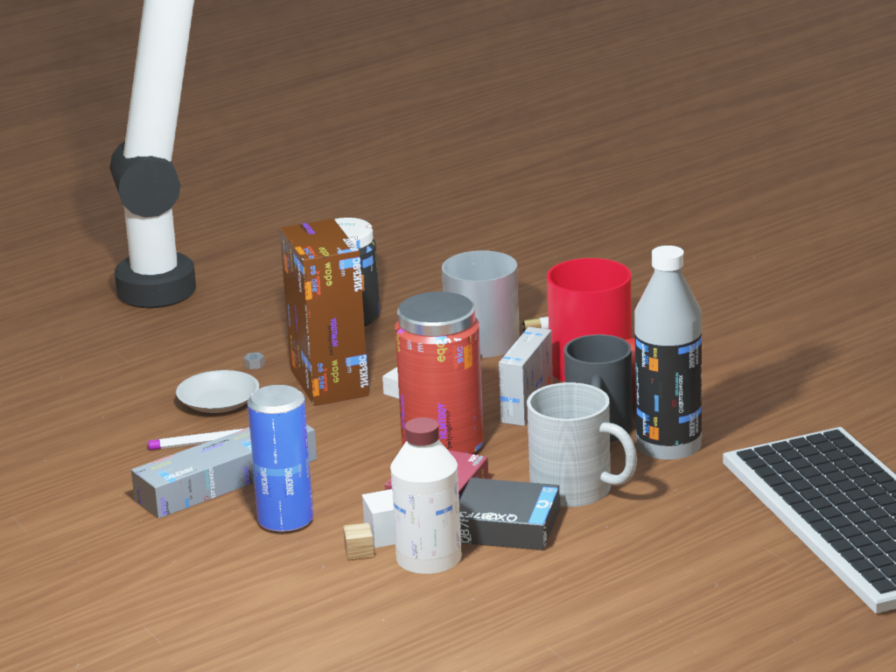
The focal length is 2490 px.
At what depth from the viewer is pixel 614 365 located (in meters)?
2.445

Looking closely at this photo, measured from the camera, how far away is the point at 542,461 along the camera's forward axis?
2357 mm

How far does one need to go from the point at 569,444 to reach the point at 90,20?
5.470 ft

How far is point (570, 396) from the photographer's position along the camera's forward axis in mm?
2399

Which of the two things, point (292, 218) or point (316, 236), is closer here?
point (316, 236)

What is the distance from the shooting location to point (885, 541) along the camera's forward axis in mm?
2255

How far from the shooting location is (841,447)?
7.920 ft

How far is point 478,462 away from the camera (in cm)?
239.7

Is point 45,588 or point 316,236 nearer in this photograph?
point 45,588

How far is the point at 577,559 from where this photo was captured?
7.476 ft

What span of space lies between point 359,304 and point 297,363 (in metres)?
0.117

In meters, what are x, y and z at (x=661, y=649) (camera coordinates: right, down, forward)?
(0.184, 0.270, 2.138)

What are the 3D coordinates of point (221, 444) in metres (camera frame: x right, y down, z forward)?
(-0.222, 0.107, 2.436)

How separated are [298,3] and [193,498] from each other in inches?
60.62

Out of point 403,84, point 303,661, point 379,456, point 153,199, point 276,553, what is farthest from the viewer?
point 403,84

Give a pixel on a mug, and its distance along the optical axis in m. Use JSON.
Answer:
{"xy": [488, 296], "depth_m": 2.633}

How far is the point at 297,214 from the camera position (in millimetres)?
3041

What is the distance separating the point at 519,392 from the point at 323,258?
24.0 centimetres
